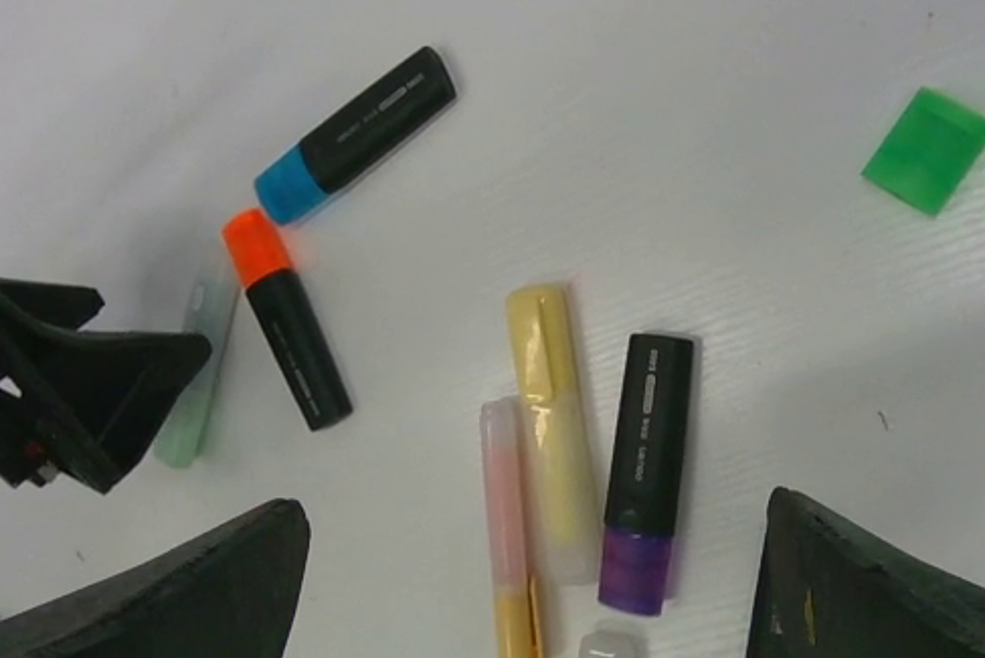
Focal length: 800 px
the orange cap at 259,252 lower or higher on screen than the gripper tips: higher
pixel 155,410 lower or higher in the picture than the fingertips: higher
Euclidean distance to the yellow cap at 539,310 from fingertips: 16 cm
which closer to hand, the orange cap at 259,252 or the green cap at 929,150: the green cap
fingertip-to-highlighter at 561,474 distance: 16 cm
